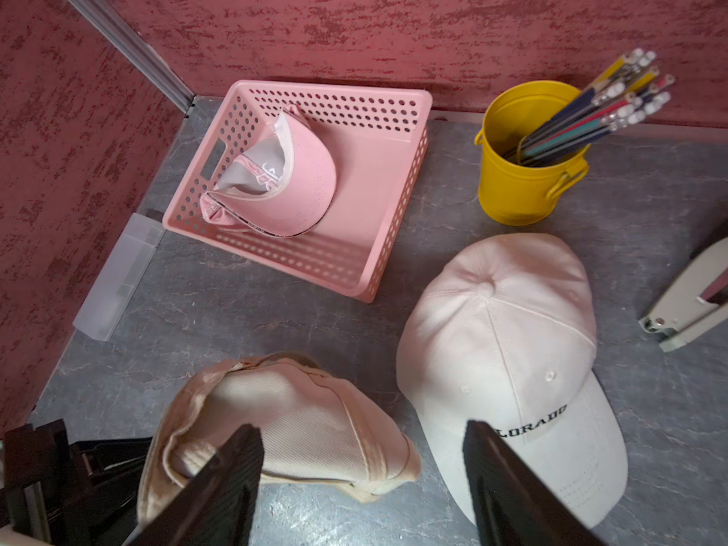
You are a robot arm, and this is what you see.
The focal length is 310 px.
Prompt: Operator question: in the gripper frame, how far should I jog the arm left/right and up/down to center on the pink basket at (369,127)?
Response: 1.2cm right and 5.6cm up

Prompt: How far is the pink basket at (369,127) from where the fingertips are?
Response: 44.3cm

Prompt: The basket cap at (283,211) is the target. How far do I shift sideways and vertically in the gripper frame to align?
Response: 11.5cm left and 4.7cm down

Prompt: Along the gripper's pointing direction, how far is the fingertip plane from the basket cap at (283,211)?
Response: 38.0cm

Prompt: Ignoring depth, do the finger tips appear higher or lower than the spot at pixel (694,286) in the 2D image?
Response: lower

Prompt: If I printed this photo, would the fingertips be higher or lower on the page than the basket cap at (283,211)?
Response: lower

